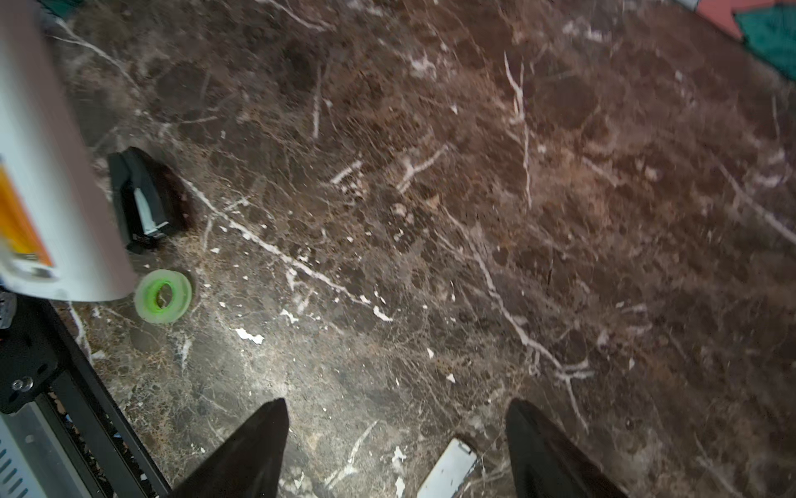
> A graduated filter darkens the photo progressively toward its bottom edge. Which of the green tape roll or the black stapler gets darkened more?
the green tape roll
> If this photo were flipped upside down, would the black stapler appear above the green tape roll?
no
